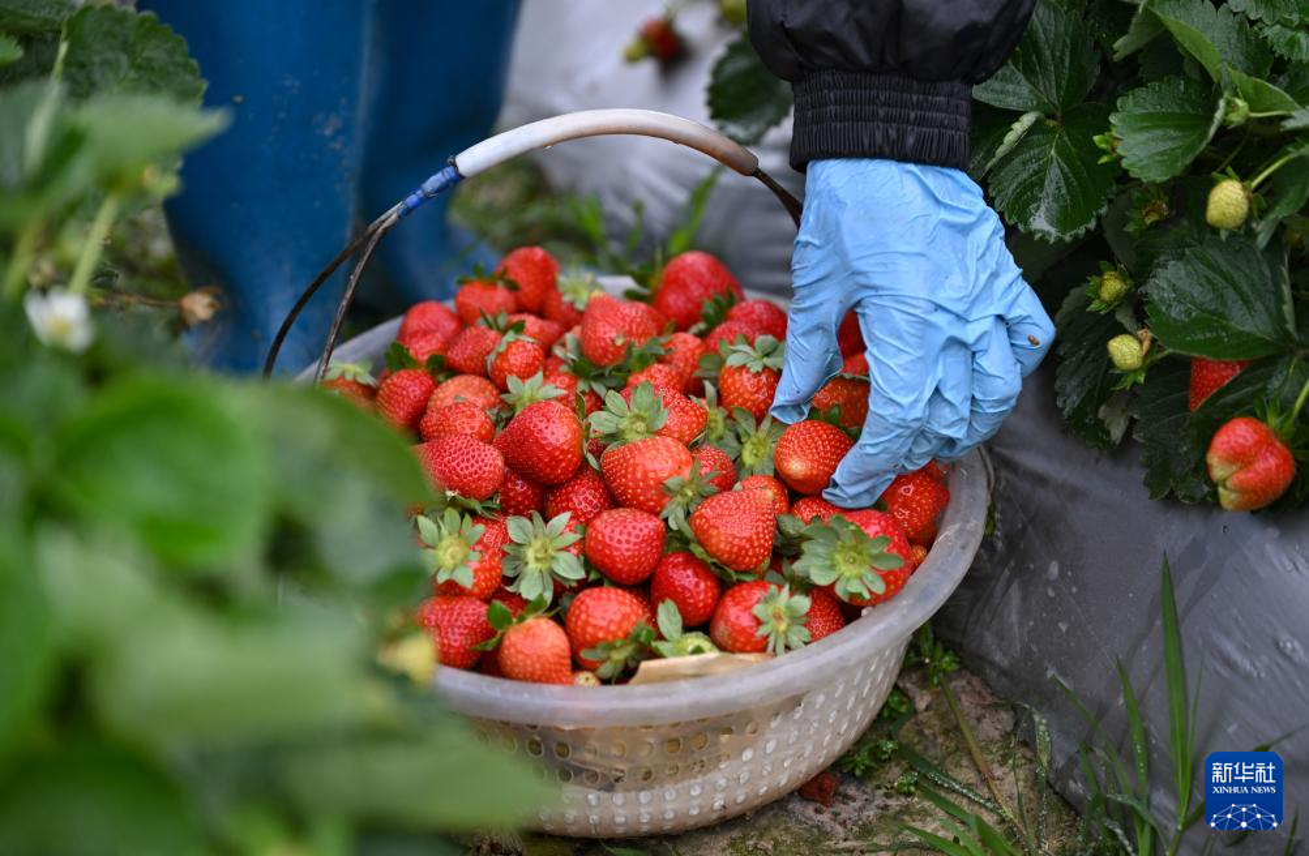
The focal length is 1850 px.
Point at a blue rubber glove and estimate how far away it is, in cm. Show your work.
Position in the image: (908, 315)
Opposite edges: (890, 162), (924, 463)
Apparent size = sqrt((924 - 890)^2 + (463 - 162)^2) = 303 px
Actual size: about 13.7 cm
Distance = focal length * actual size / apparent size = 1850 * 13.7 / 303 = 83.6 cm
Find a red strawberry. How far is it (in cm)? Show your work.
Position in the image: (760, 619)
Opposite edges: (713, 620), (804, 616)
Apparent size = sqrt((804 - 713)^2 + (620 - 616)^2) = 91 px
Actual size: about 4.0 cm
Distance = focal length * actual size / apparent size = 1850 * 4.0 / 91 = 81.3 cm
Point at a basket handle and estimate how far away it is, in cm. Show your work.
Position in the image: (510, 150)
Opposite edges: (272, 347), (700, 123)
Apparent size = sqrt((700 - 272)^2 + (347 - 123)^2) = 483 px
Actual size: about 21.8 cm
Distance = focal length * actual size / apparent size = 1850 * 21.8 / 483 = 83.5 cm
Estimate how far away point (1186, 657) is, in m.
0.843
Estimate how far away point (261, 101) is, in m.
1.032
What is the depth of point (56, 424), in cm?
50.2
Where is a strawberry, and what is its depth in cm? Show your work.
Position in the image: (856, 556)
Opposite edges: (803, 551), (908, 561)
Apparent size = sqrt((908 - 803)^2 + (561 - 551)^2) = 105 px
Actual size: about 4.7 cm
Distance = focal length * actual size / apparent size = 1850 * 4.7 / 105 = 82.8 cm
